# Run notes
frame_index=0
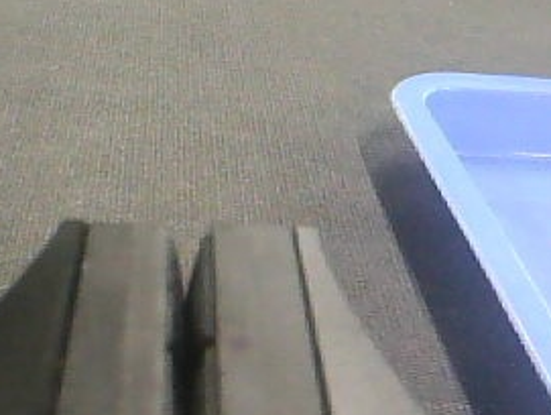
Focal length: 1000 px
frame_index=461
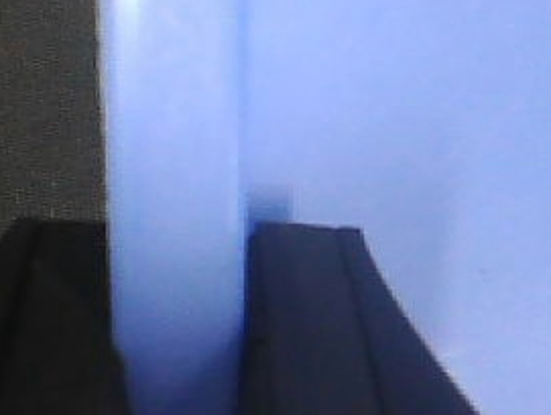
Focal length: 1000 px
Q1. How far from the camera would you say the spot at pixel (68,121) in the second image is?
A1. ~11.4 inches

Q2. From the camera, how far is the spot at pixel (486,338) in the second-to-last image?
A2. ~13.9 inches

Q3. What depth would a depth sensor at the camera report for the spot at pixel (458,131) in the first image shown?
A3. ~17.8 inches

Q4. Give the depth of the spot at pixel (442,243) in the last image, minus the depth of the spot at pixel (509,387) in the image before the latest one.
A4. -6.6 inches

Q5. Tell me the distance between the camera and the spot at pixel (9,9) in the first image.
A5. ~21.2 inches

